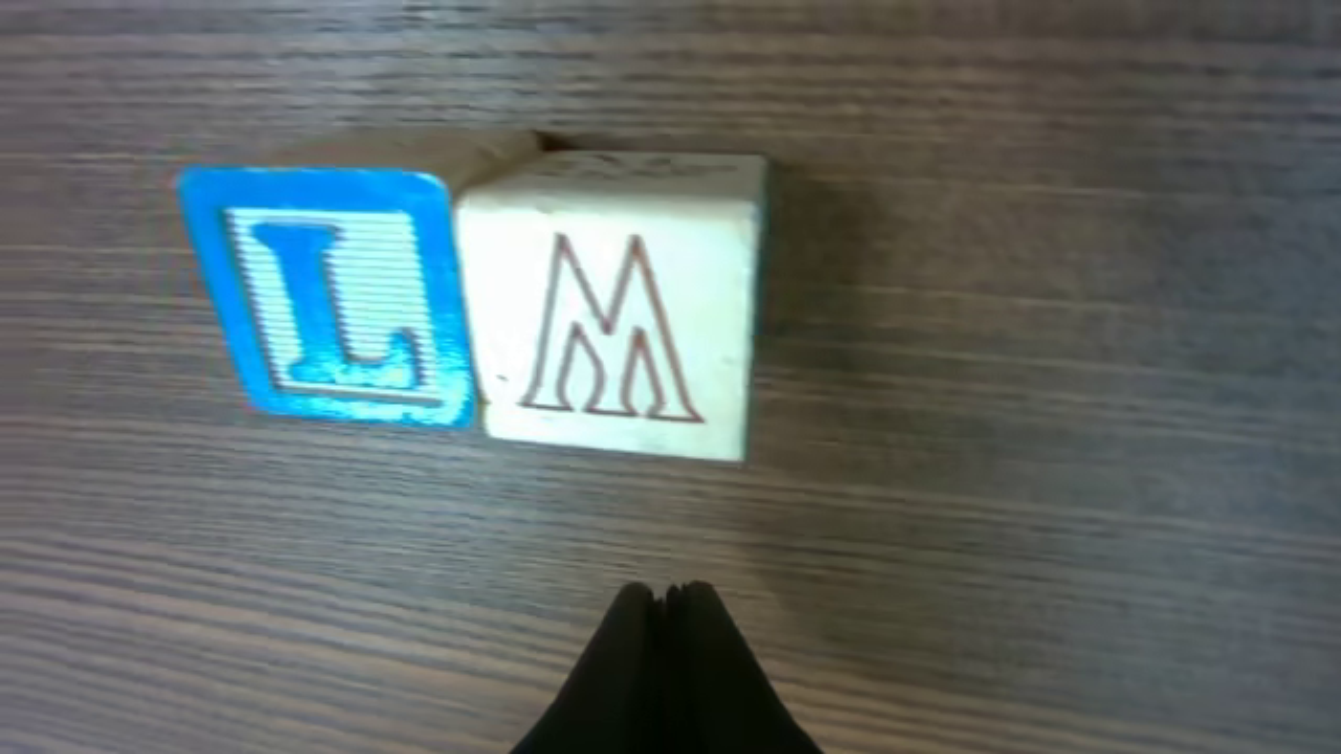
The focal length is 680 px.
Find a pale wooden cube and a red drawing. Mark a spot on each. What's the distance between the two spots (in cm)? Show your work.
Pale wooden cube: pixel (608, 239), depth ~ 6.6 cm
Red drawing: pixel (650, 352), depth ~ 7.1 cm
Difference across the image ~ 1.1 cm
Depth difference = 7.1 - 6.6 = 0.5 cm
Distance = sqrt(difference across the image**2 + depth difference**2) = sqrt(1.1**2 + 0.5**2) = 1.2 cm
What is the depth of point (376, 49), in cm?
9.1
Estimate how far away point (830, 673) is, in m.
0.130
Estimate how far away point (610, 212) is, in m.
0.065
